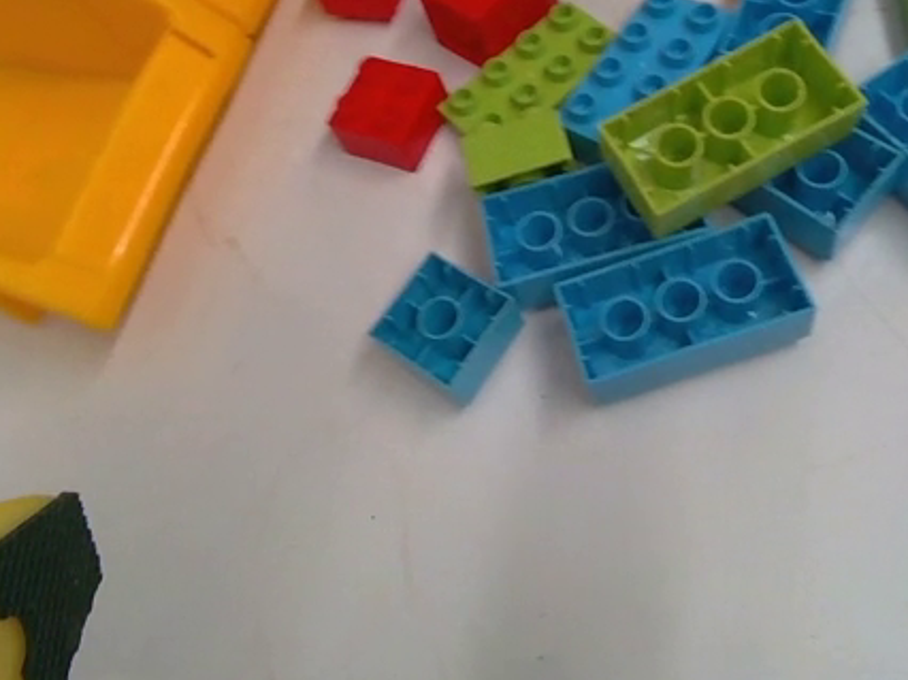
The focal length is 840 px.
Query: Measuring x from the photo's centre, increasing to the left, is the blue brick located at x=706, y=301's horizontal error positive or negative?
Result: negative
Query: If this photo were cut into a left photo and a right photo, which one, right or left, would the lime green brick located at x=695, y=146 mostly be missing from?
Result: left
